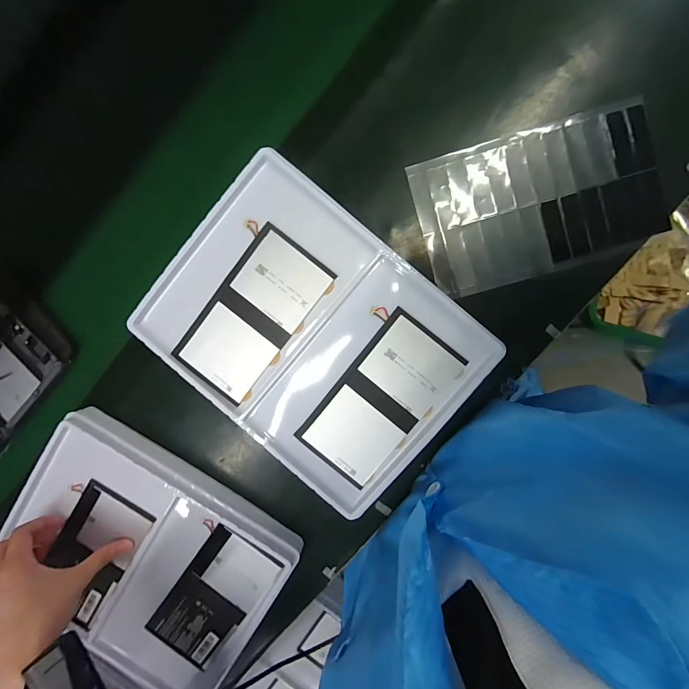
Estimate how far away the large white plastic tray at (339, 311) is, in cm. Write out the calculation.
Endpoints: (194, 230), (436, 435)
Real size ≈ 33.0 cm
Apparent size = √((436 - 194)² + (435 - 230)²) = 317 px
Focal length ≈ 330 px
Depth = focal length · real size / apparent size = 330 · 33.0 / 317 = 34.4 cm
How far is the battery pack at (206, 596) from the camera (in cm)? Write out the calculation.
Endpoints: (252, 543), (175, 651)
Real size ≈ 16.0 cm
Apparent size = √((252 - 175)² + (651 - 543)²) = 133 px
Depth = focal length · real size / apparent size = 330 · 16.0 / 133 = 39.7 cm
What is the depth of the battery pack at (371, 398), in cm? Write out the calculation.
Endpoints: (435, 335), (331, 466)
Real size ≈ 17.4 cm
Apparent size = √((435 - 331)² + (466 - 335)²) = 167 px
Depth = focal length · real size / apparent size = 330 · 17.4 / 167 = 34.4 cm
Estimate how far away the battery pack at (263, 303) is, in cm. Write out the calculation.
Endpoints: (302, 251), (202, 381)
Real size ≈ 17.2 cm
Apparent size = √((302 - 202)² + (381 - 251)²) = 164 px
Depth = focal length · real size / apparent size = 330 · 17.2 / 164 = 34.6 cm
